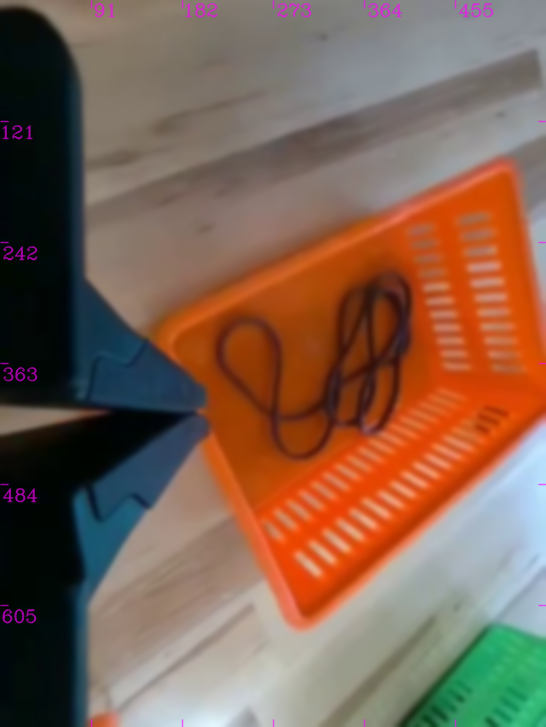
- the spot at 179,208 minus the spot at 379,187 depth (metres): -0.045
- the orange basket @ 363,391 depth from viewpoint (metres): 0.223
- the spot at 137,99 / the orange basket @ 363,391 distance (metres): 0.146
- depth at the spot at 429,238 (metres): 0.219
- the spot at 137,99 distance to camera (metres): 0.168
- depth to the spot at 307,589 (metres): 0.169
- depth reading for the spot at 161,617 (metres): 0.196
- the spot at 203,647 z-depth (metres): 0.208
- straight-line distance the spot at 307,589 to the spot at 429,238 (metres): 0.154
